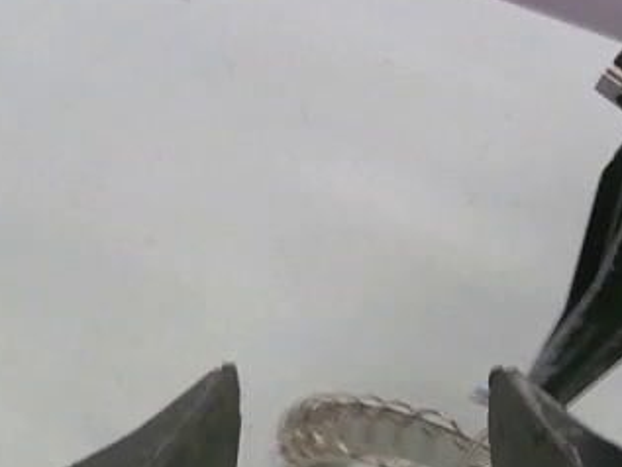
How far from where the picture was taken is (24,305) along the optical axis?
1.448ft

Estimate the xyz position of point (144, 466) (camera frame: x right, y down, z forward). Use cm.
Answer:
(-2.1, 2.9, 9.5)

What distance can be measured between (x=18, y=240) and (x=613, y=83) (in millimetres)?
368

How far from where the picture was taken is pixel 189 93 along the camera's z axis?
1.913 feet

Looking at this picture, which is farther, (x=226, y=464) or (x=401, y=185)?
(x=401, y=185)

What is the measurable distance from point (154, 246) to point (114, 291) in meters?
0.041

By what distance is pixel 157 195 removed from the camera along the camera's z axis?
50.8 cm

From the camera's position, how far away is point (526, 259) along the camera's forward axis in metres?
0.489

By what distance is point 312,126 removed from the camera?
1.858ft

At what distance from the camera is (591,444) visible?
100 mm

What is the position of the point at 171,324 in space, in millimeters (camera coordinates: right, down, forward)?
(-78, 52, 437)

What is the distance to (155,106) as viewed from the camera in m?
0.570

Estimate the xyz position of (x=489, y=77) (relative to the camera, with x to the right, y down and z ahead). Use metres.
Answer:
(0.146, -0.126, 0.626)

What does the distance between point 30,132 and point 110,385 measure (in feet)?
0.710

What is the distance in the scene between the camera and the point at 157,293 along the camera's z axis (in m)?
0.452

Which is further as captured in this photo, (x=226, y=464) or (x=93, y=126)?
(x=93, y=126)

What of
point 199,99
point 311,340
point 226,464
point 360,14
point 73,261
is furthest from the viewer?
point 360,14

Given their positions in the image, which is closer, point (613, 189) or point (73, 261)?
point (613, 189)

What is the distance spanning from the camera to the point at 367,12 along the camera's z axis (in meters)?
0.677

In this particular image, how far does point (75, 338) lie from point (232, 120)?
20.8cm

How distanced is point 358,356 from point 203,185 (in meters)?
0.164

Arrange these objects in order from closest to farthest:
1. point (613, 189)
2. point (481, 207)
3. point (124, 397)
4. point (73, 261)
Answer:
point (613, 189), point (124, 397), point (73, 261), point (481, 207)

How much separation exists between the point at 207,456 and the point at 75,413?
0.302 meters
